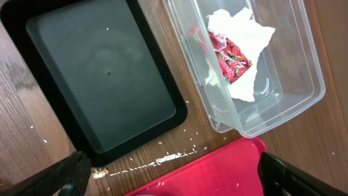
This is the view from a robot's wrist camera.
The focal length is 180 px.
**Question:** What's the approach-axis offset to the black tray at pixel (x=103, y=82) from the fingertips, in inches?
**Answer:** 8.6 in

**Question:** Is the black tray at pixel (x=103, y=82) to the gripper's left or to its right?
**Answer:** left

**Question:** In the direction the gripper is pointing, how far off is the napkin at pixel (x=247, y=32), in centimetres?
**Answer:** 28.7 cm

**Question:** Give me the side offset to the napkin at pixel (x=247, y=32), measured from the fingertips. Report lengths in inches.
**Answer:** 5.6 in right

